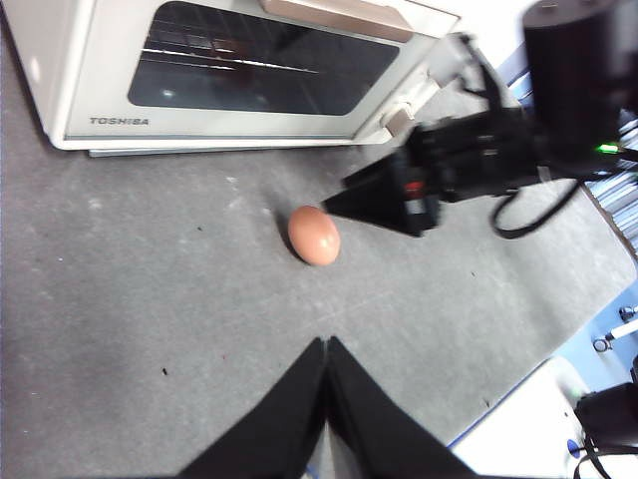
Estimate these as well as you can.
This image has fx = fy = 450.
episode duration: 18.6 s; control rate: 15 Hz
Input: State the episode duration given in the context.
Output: 18.6 s
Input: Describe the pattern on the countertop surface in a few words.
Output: Fine light and dark speckles
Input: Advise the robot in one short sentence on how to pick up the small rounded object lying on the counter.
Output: Close the gripper slowly and use only light force, since it looks like an egg and could crack.
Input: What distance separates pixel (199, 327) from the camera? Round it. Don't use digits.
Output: Thirty-four centimetres.
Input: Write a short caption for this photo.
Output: Robot gripper above a speckled countertop
